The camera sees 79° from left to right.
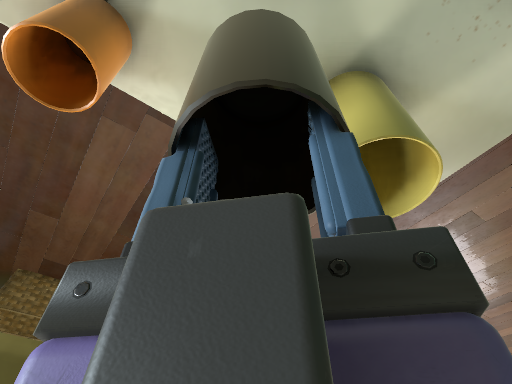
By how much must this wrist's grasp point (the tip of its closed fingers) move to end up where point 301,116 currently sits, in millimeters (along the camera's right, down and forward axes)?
(29, -21, 53)

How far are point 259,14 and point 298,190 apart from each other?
0.330 feet

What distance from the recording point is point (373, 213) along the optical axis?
8.9 cm

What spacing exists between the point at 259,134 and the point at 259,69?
0.337ft

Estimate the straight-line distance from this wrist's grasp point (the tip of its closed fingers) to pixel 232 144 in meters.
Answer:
0.05

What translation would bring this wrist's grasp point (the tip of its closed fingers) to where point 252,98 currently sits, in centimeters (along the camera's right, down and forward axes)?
(-0.4, -3.6, 6.1)

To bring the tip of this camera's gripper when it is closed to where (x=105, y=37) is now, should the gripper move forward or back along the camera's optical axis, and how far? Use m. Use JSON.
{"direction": "forward", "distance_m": 0.108}

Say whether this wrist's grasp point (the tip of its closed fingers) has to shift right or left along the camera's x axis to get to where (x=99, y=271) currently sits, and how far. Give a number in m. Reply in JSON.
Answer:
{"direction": "left", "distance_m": 0.041}

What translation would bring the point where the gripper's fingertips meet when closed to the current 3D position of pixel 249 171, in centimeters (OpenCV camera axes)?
(-0.6, 1.6, 3.5)

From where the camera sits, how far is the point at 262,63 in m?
0.12

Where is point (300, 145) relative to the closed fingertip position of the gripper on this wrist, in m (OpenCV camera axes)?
(0.026, 0.000, 0.037)

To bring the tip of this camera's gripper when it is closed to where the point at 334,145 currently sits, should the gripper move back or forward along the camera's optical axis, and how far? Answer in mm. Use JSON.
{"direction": "back", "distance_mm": 41}

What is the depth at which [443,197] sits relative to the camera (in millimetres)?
1518

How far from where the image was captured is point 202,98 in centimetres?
11.4

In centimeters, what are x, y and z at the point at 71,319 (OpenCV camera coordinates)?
(-4.1, 2.9, 7.0)

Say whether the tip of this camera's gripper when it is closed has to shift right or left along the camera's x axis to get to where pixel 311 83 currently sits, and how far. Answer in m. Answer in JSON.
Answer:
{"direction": "right", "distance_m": 0.019}

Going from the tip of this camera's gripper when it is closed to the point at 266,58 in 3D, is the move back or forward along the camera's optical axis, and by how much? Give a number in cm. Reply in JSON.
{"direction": "back", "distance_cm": 3.1}

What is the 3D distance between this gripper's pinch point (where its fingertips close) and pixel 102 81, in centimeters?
17.2

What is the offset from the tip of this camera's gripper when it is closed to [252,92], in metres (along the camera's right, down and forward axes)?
(-0.004, -0.039, 0.058)
